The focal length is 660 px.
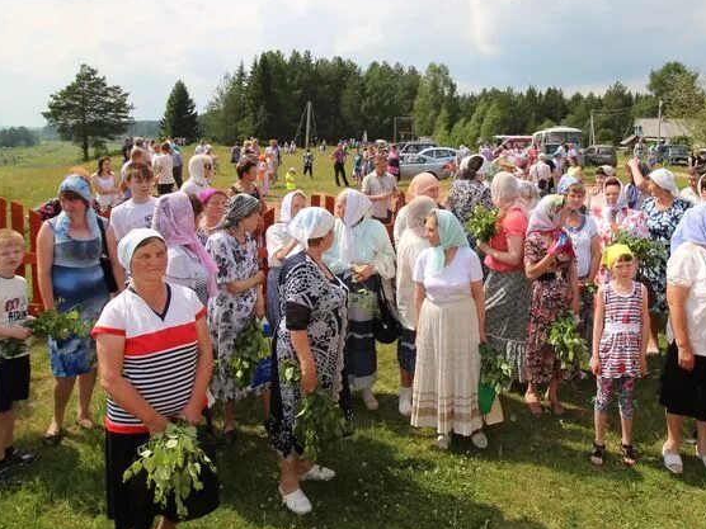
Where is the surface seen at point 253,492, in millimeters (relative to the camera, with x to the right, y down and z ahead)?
(-678, 1614, 5040)

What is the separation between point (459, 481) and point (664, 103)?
6565 cm

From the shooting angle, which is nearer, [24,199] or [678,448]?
[678,448]

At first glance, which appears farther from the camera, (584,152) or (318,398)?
(584,152)

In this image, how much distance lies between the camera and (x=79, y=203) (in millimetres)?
5358

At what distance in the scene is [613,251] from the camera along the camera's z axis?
16.1ft

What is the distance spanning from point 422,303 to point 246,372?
1.45 meters

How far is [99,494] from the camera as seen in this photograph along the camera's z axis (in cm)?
505

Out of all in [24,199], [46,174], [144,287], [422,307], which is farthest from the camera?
[46,174]

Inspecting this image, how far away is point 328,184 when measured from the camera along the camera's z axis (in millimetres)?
30663

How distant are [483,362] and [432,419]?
24.4 inches

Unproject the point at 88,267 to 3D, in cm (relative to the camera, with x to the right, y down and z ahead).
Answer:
(-203, 0, 551)

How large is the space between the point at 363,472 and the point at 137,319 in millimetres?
2365

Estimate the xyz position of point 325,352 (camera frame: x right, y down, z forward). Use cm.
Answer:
(-16, 57, 455)

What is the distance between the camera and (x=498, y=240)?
19.7 ft

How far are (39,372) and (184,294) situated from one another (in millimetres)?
4525

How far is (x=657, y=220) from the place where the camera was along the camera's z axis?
642cm

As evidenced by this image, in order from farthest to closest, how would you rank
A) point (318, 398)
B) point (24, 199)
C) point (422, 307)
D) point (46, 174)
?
point (46, 174) > point (24, 199) > point (422, 307) > point (318, 398)

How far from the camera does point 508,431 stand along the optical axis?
584 centimetres

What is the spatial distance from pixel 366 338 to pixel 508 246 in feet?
5.10

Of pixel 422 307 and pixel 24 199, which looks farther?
pixel 24 199

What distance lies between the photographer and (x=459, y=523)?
4547 mm

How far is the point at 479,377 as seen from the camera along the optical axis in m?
5.40
